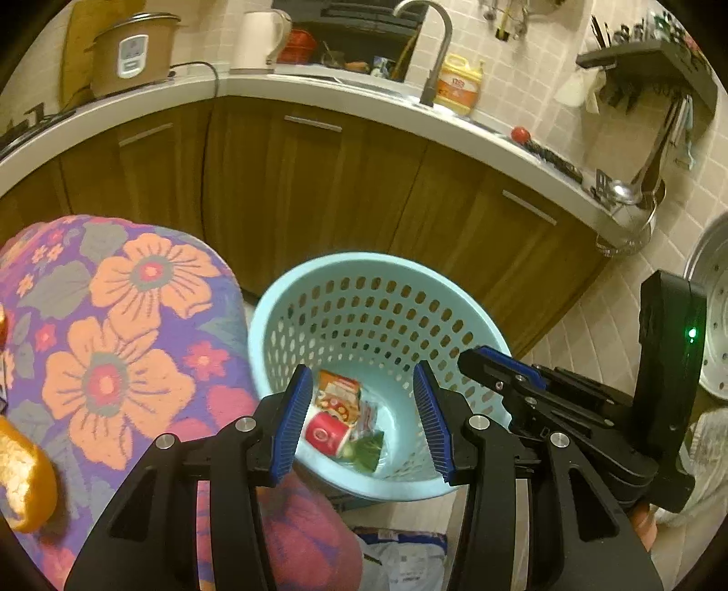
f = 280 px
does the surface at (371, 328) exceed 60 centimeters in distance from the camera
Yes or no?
no
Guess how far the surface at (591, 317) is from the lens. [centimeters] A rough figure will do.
It's 51 centimeters away.
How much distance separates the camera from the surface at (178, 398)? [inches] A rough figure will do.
Maybe 5 inches.
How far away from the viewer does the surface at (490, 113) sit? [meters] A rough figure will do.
Close to 0.79 meters.
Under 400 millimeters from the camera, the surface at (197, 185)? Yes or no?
no
